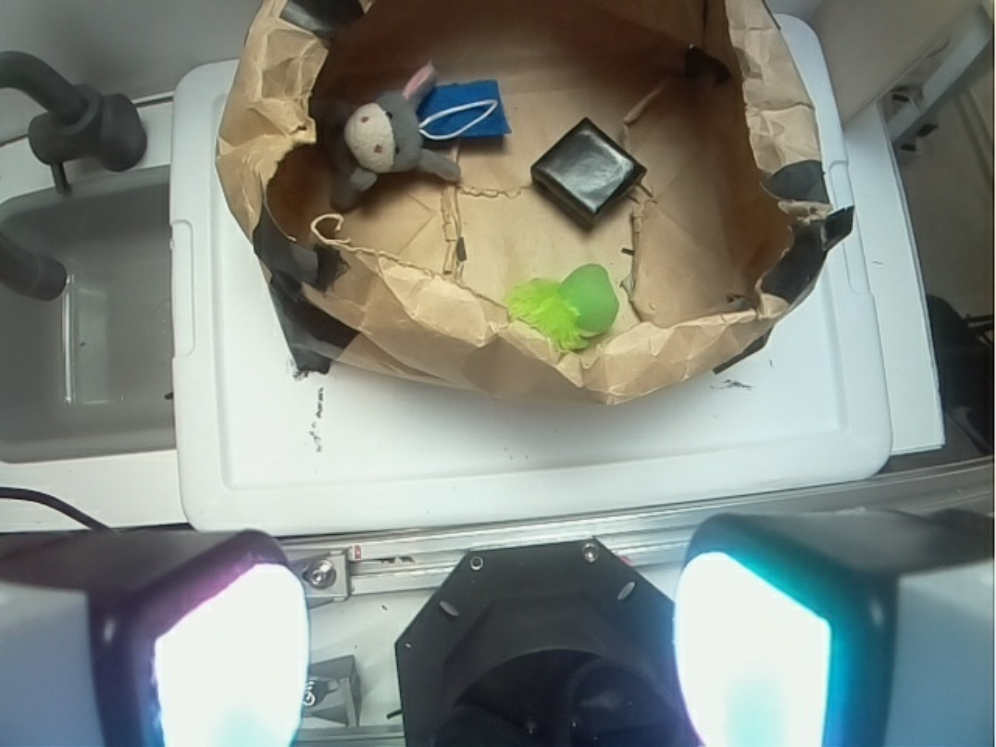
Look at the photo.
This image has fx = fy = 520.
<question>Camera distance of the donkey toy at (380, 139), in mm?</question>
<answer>257 mm</answer>
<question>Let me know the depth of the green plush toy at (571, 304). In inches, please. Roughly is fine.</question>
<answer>10 in</answer>
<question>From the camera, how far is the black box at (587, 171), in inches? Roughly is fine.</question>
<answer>11 in</answer>
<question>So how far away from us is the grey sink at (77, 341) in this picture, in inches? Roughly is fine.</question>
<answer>12 in</answer>
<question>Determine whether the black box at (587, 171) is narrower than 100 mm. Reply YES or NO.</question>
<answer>YES</answer>
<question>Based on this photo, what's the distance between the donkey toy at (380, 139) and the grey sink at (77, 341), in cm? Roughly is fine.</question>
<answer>23 cm</answer>
